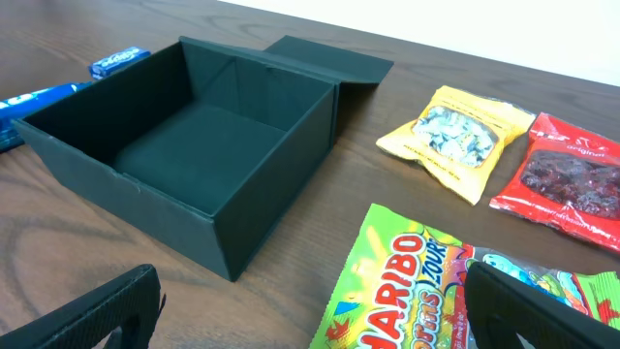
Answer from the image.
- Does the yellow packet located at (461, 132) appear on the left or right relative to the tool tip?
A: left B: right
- B
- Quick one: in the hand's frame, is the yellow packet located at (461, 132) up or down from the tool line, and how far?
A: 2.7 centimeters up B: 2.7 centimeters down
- B
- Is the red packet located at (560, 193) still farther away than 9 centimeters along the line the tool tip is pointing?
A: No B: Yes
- B
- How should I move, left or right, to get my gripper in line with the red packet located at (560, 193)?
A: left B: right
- B
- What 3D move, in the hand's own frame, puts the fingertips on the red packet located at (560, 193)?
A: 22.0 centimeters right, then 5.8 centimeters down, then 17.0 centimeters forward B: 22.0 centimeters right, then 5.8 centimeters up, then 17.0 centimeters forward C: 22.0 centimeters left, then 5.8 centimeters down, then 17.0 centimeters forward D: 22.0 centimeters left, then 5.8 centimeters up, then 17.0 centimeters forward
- A
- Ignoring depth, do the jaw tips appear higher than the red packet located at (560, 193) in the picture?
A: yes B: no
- B
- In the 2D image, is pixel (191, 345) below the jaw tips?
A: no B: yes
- B
